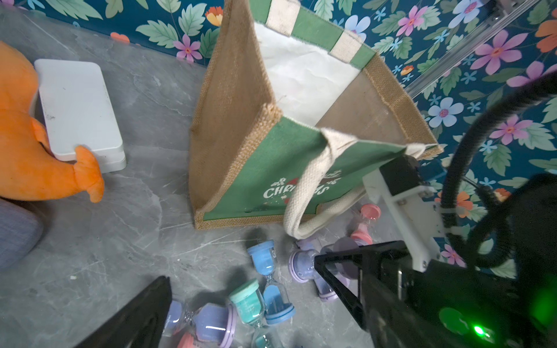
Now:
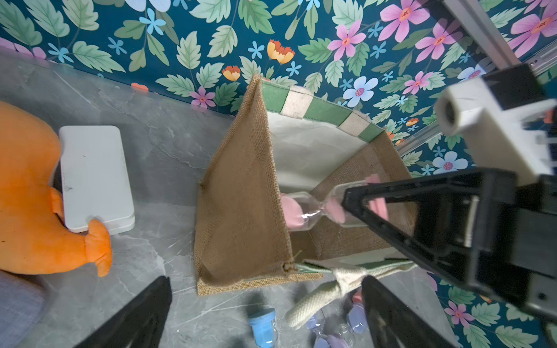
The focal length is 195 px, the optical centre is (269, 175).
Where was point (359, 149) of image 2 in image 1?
[351, 79]
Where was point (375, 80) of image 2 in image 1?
[367, 19]
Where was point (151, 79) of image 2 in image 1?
[131, 28]
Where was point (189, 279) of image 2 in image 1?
[187, 215]
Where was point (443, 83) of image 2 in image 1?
[438, 21]
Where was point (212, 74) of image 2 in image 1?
[195, 18]
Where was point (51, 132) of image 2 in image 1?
[25, 61]
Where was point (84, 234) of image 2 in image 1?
[72, 163]
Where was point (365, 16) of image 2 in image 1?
out of view
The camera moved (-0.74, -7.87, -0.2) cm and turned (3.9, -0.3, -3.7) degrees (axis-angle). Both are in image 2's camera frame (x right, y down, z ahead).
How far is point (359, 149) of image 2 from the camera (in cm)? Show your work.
Match in image 1: (351, 79)
Lens distortion: small, but non-square pixels can throw off triangulation
Depth by eye ≈ 35.6 cm
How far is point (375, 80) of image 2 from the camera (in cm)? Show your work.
Match in image 1: (367, 19)
Lens distortion: small, but non-square pixels can throw off triangulation
Depth by eye ≈ 49.8 cm
